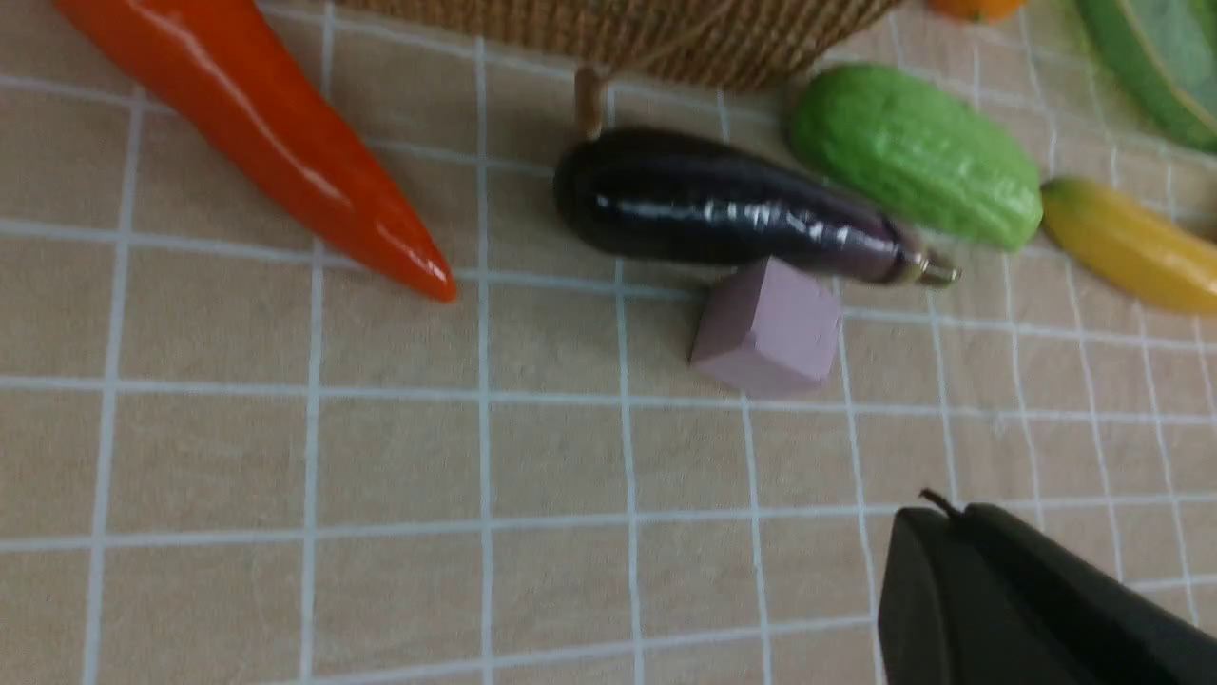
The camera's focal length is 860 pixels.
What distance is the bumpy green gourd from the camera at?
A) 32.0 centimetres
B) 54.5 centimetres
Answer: A
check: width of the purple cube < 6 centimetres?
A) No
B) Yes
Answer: B
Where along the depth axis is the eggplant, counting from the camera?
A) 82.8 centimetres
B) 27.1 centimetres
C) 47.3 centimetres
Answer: B
